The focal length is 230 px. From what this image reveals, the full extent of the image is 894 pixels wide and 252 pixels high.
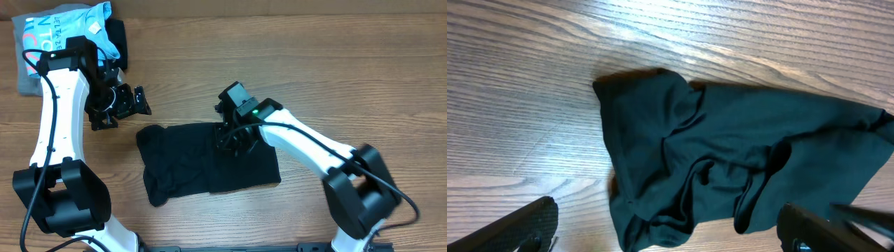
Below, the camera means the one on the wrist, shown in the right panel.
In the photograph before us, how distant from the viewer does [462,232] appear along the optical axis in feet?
0.792

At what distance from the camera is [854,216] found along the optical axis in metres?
0.219

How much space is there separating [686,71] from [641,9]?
68 mm

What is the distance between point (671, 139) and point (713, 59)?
9.2 centimetres

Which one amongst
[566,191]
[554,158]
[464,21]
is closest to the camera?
[464,21]

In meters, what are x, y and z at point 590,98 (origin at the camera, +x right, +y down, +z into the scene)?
(-0.073, -0.025, 0.213)

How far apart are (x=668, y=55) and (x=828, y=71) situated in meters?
0.198

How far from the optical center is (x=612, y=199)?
0.271 meters

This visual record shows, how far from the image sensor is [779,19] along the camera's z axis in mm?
228

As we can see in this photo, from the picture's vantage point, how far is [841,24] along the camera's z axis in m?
0.249

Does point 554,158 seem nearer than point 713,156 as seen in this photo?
Yes

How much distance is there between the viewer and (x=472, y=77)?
0.181 meters

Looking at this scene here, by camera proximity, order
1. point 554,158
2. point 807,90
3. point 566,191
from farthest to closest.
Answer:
1. point 807,90
2. point 566,191
3. point 554,158

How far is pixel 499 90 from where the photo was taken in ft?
0.623

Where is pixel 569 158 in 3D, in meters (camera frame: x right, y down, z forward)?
(-0.102, 0.033, 0.235)

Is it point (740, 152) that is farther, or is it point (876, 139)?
point (876, 139)

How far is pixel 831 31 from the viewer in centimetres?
25.1

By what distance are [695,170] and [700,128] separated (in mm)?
58

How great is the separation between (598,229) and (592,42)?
22.5 cm

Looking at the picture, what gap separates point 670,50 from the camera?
21.3 cm

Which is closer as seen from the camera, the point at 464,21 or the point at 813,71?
the point at 464,21

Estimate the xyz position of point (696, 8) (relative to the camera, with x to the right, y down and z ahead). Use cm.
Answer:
(2.3, -10.2, 20.2)

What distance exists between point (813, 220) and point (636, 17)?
0.603 ft
